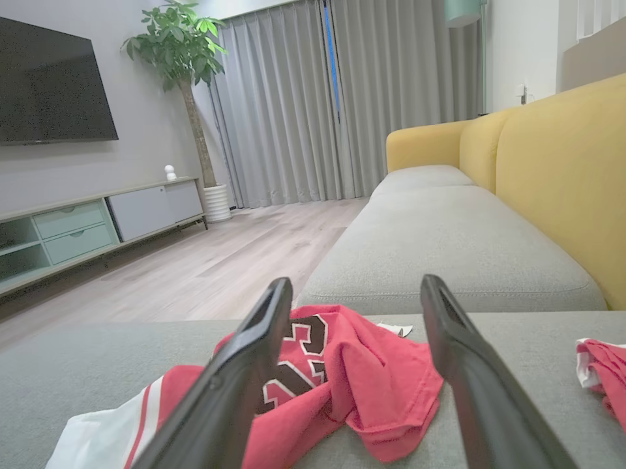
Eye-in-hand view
Range to the spot at pixel 35,241, in centimeters? Answer in JSON.
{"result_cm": 190}
In three-dimensional space, how far apart are the spot at pixel 223,101 and the spot at pixel 386,123, in centimeters? Answer in JSON.
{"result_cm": 189}
Depth estimate for the spot at pixel 223,52, please. I need it in centimeters. Answer in JSON.
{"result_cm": 353}
What's the depth to the spot at pixel 386,123, in centimeters? Answer in JSON.
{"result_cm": 348}
How much is the distance from the spot at pixel 223,52 to the spot at pixel 216,55, in centimeters? Answer in JSON.
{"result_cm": 13}
In this picture, how far from the camera is the spot at pixel 223,101, in centimeters? Answer in JSON.
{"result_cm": 396}
Pick the farther one: the spot at pixel 216,55 or the spot at pixel 288,251. Answer in JSON.
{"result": "spot at pixel 216,55"}
Quick one: depth of the spot at pixel 364,66, in centimeters? Answer in JSON.
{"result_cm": 341}
